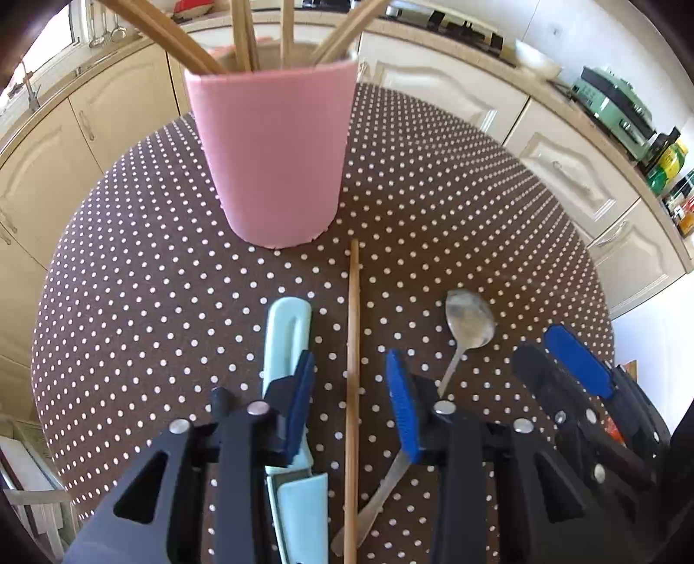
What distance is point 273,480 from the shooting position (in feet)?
0.314

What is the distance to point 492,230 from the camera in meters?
0.185

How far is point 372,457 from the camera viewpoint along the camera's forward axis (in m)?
0.110

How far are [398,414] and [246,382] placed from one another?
7.3 cm

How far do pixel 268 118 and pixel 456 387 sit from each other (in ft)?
0.503

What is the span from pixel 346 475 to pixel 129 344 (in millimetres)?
136

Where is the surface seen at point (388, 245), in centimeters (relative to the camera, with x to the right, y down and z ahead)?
(2.5, -2.7, 16.2)

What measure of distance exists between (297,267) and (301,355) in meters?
0.055

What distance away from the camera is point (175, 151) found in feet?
0.604

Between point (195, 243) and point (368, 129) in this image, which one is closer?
point (195, 243)

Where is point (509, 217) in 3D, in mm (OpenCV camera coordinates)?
(141, -64, 198)

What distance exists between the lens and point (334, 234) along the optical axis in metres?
0.161

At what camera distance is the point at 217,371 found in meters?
0.116

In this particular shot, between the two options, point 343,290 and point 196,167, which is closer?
point 343,290

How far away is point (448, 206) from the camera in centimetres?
18.8

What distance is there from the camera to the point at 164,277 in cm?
13.3

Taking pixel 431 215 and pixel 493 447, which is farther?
pixel 431 215

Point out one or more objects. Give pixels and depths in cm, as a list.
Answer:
- pink cup (273, 152): 9.7 cm
- loose chopstick (354, 347): 12.9 cm
- pale blue knife (289, 343): 12.3 cm
- table (130, 282): 12.7 cm
